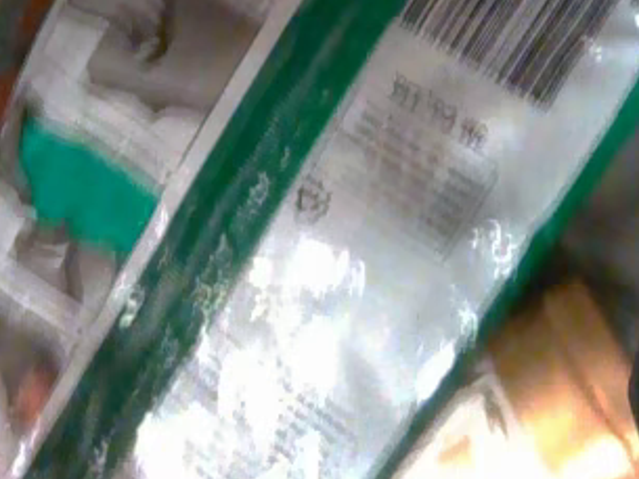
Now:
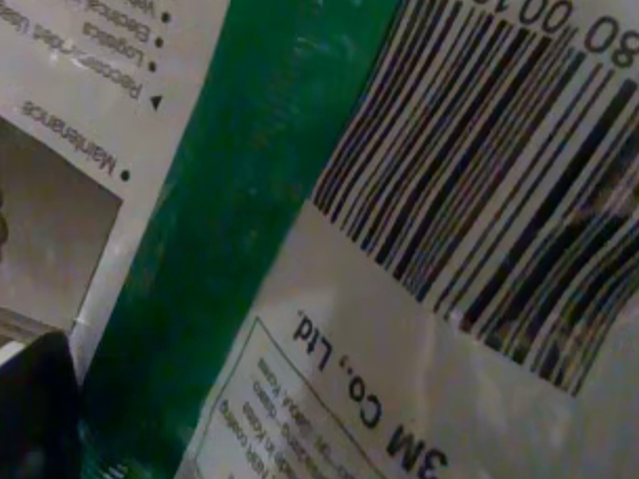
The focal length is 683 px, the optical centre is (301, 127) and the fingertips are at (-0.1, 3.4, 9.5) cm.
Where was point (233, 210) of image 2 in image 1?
[342, 28]
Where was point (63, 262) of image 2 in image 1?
[214, 58]
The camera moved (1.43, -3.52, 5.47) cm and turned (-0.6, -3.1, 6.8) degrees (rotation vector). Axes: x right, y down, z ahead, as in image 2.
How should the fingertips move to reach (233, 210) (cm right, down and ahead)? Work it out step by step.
Match in image 1: (342, 28)
Lens distortion: small
Corrected for the turn = (342, 28) rotated by (0.6, 3.1, -6.8) degrees = (367, 14)
Shift in y = 14 - 210 = -196 px
Pixels from centre = 14 - 127 = -113 px
Depth = (focal length · move down - pixels from centre · move ahead) / shift = (683 · (-3.52) - (-113) · 5.47) / (-196) = (-2404.16 - (-618.11)) / (-196) = -1786.05 / (-196) = 9.1 cm
Right of the camera = (x - centre x) · depth / focal length = (233 - 301) · 9.1 / 683 = -0.9 cm
Down from the camera = (y - centre y) · depth / focal length = (210 - 127) · 9.1 / 683 = 1.1 cm
Offset = (right, down, depth) - fingertips = (-0.9, 1.1, 9.1) - (-0.1, 3.4, 9.5) = (-0.8, -2.3, -0.4) cm
Between the fingers? no
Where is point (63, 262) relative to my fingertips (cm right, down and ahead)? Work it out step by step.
Match in image 1: (214, 58)
Lens distortion: small
Corrected for the turn = (214, 58) rotated by (0.6, 3.1, -6.8) degrees = (243, 60)
Shift in y = 60 - 262 = -202 px
Pixels from centre = 60 - 127 = -67 px
Depth = (focal length · move down - pixels from centre · move ahead) / shift = (683 · (-3.52) - (-67) · 5.47) / (-202) = (-2404.16 - (-366.49)) / (-202) = -2037.67 / (-202) = 10.1 cm
Right of the camera = (x - centre x) · depth / focal length = (63 - 301) · 10.1 / 683 = -3.5 cm
Down from the camera = (y - centre y) · depth / focal length = (262 - 127) · 10.1 / 683 = 2.0 cm
Offset = (right, down, depth) - fingertips = (-3.5, 2.0, 10.1) - (-0.1, 3.4, 9.5) = (-3.4, -1.4, 0.6) cm
Between the fingers? maybe
